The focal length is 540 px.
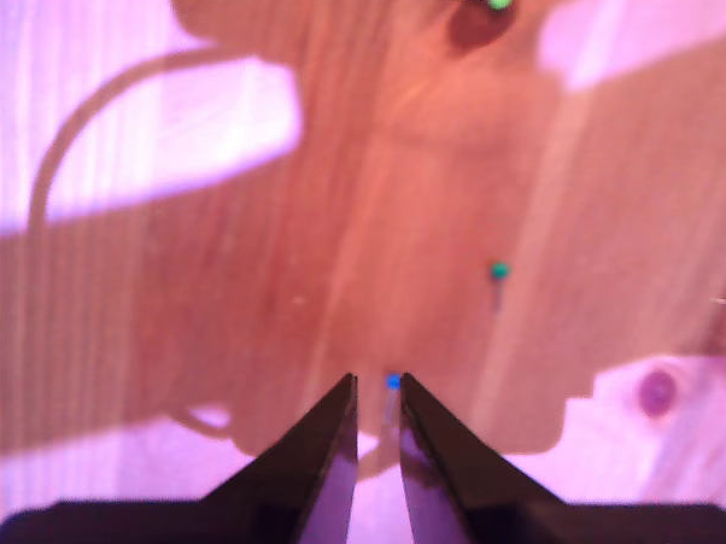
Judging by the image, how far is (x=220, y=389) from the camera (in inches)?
5.51

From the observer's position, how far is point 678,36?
117 mm

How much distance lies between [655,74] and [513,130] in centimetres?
3.2

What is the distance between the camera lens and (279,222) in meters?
0.128

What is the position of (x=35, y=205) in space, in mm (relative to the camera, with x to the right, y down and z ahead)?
(-75, -15, 127)

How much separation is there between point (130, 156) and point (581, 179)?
0.102m

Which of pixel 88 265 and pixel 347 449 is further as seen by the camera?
pixel 88 265

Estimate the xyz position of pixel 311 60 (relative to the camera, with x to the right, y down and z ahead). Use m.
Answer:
(-0.011, -0.045, 0.118)

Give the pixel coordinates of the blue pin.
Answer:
(394, 380)

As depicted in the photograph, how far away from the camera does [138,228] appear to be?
0.129m

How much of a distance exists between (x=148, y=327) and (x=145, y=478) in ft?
0.143

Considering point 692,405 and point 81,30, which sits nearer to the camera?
point 81,30

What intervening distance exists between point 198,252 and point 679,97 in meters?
0.114

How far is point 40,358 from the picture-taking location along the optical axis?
0.138 m

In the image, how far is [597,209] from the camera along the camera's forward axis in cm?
12.7

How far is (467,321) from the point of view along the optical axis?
0.135 m

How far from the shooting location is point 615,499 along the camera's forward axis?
149 millimetres
